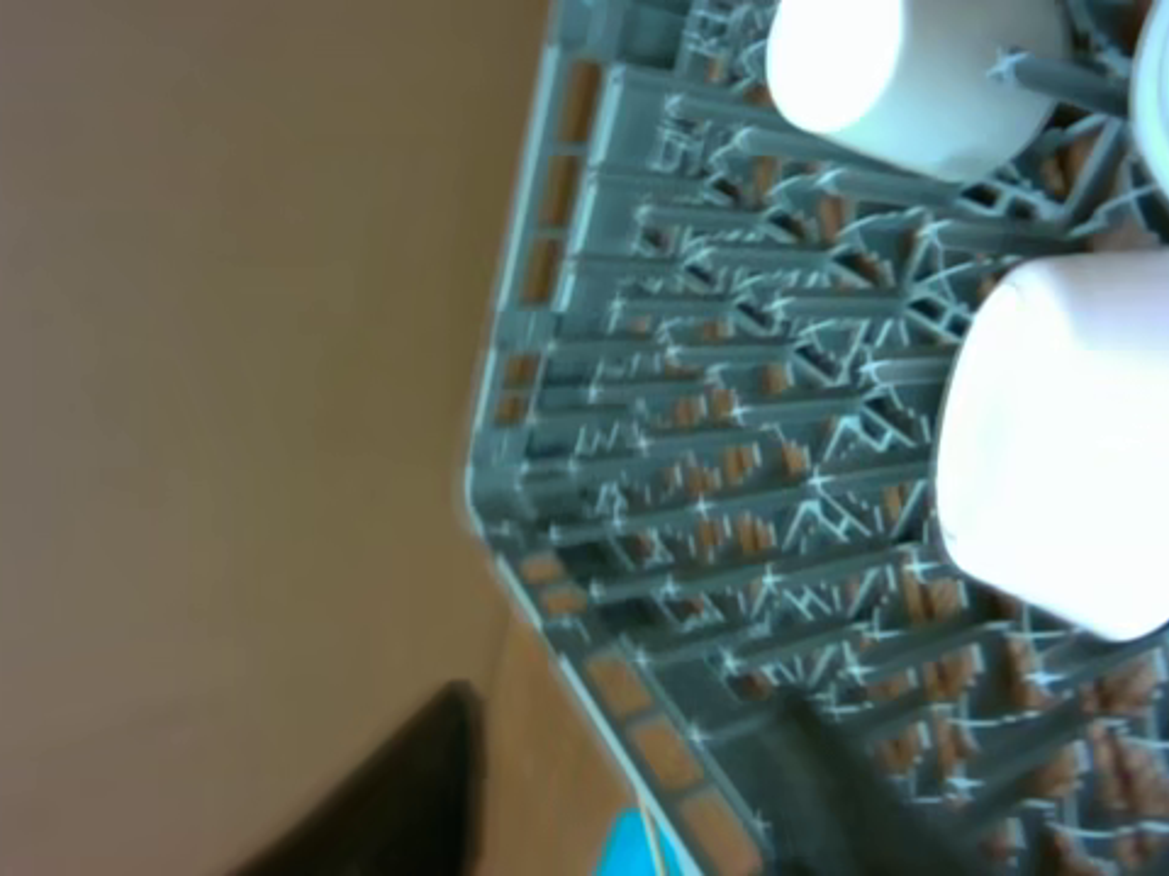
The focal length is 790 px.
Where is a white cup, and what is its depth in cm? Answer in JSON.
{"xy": [1109, 378], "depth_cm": 21.4}
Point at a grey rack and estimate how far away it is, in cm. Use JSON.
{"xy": [763, 611], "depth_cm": 45.8}
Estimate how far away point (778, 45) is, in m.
0.275
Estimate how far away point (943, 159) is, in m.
0.290
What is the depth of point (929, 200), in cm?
32.8
